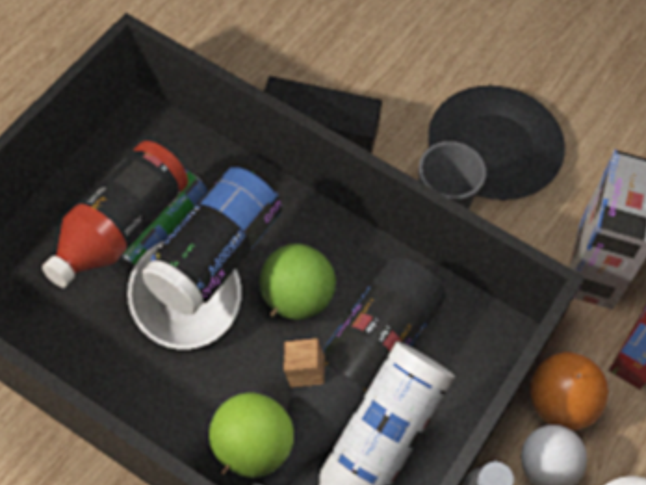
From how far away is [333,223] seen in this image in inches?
49.64

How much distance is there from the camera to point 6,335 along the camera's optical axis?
46.44 inches

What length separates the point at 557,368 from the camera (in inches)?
43.69

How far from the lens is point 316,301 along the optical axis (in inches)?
45.14

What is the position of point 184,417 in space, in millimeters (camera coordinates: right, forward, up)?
(-145, 1142, -183)

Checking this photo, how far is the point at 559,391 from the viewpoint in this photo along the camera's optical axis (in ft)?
3.603

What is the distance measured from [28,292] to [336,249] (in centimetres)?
34.6

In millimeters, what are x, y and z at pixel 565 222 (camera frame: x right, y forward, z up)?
(288, 1277, 24)

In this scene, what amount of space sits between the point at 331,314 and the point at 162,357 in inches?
7.49

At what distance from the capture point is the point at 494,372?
117.8 cm

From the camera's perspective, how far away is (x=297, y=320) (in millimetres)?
1200

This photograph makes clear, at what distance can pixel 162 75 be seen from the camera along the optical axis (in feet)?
4.224
